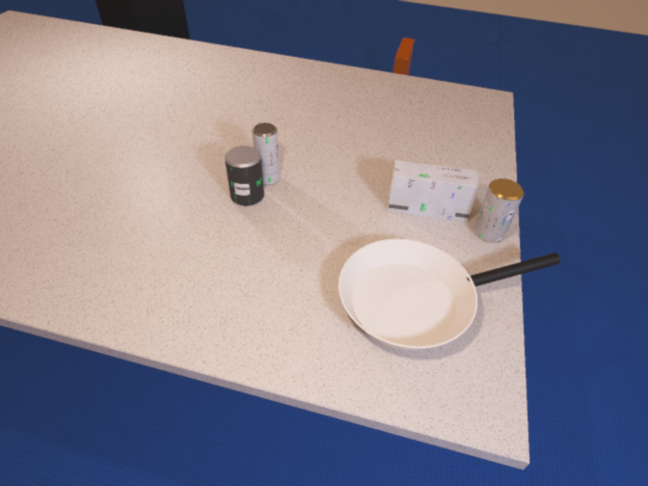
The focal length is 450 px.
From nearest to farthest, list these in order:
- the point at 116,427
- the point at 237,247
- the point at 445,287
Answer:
1. the point at 445,287
2. the point at 237,247
3. the point at 116,427

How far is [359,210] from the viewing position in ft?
3.234

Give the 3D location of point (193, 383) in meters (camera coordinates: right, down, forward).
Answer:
(-0.480, 0.517, 1.681)

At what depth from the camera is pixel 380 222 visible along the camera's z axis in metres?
0.962

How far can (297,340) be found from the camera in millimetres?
752

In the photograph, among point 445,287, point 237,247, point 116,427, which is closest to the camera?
point 445,287

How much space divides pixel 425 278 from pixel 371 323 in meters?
0.152

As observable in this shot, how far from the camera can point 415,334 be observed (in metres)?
0.763

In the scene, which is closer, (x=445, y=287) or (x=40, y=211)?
(x=445, y=287)

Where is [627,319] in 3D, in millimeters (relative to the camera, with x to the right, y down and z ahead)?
(1326, 335, 1943)

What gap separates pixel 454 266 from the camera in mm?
829

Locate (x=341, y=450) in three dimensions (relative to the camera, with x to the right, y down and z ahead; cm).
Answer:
(6.1, 70.1, 152.5)

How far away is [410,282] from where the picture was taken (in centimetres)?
84.3

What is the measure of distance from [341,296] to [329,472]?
971mm

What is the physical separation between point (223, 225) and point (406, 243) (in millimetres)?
376

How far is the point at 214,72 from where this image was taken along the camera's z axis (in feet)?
4.652

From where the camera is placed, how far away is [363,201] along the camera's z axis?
1.009 m

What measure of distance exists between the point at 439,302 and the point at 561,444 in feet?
3.742

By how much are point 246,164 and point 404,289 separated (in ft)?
1.299

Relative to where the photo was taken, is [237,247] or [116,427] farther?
[116,427]

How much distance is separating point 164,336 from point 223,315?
9.9cm

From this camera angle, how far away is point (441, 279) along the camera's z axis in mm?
847

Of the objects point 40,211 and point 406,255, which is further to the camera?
point 40,211
